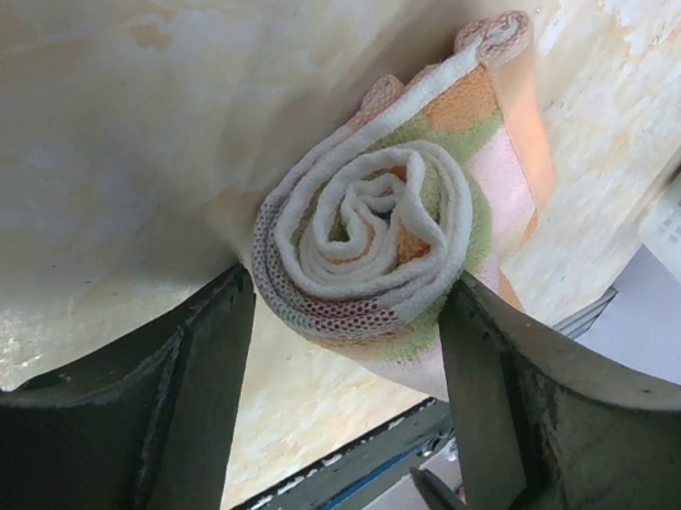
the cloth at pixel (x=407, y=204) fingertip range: 34 mm.
